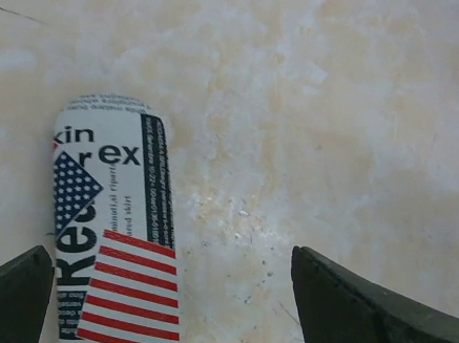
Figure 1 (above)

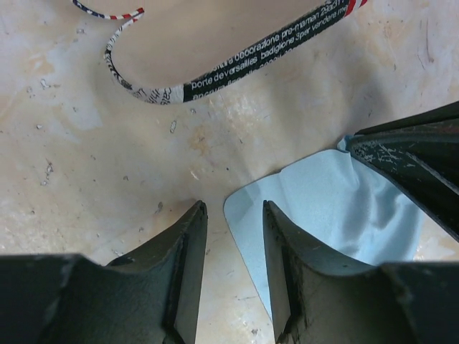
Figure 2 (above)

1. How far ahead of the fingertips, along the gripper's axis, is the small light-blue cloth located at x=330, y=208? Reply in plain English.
The along-axis distance from the fingertips to the small light-blue cloth located at x=330, y=208 works out to 16 millimetres.
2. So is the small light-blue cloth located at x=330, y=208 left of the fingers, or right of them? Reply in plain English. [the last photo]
The small light-blue cloth located at x=330, y=208 lies to the gripper's right.
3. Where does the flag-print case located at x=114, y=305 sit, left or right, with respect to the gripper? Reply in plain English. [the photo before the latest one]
To grasp the flag-print case located at x=114, y=305, the jaws have to slide left.
